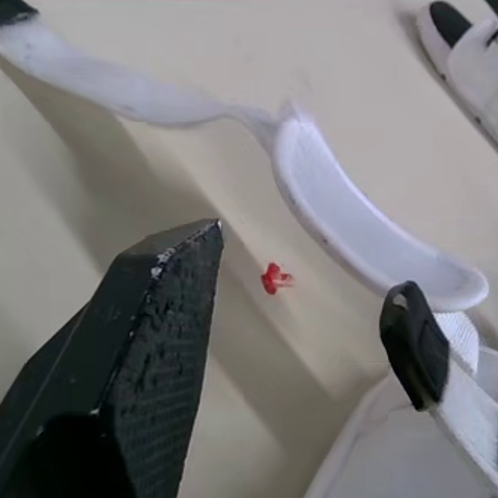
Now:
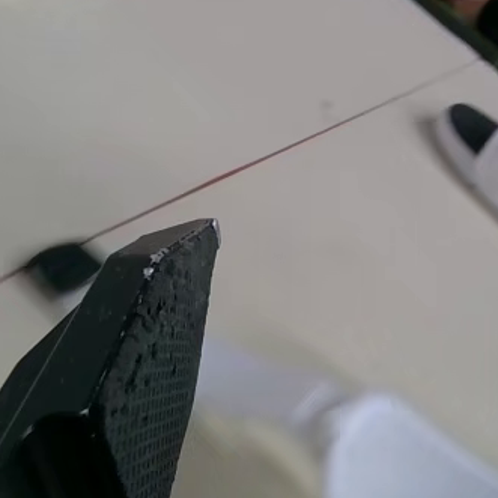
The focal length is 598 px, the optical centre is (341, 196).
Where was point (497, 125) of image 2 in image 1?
[475, 25]
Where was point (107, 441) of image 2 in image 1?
on the gripper
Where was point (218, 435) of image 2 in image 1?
[155, 162]
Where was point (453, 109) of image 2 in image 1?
[434, 5]
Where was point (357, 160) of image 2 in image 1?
[333, 21]
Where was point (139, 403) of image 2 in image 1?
on the gripper
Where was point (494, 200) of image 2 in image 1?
[462, 92]
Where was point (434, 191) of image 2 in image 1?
[404, 69]
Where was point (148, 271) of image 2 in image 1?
on the gripper
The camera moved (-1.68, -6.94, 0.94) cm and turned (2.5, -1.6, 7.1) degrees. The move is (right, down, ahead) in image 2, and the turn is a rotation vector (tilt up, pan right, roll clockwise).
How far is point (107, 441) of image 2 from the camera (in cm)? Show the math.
In image 1: it moves with the camera, so can't triangulate
Estimated depth ≈ 6.0 cm
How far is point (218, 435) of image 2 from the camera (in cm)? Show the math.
In image 1: (155, 162)
Lens distortion: small
With the camera's turn undone = (155, 162) rotated by (-2.5, 1.6, -7.1) degrees = (172, 210)
Disparity in y = 210 − 435 = -225 px
Pixels from centre = 210 − 196 = 14 px
Depth = (focal length × move down − pixels from centre × move ahead) ÷ disparity = (598 × (-6.94) − 14 × 0.94) ÷ (-225) = (-4150.12 − 13.16) ÷ (-225) = -4163.28 ÷ (-225) = 18.5 cm
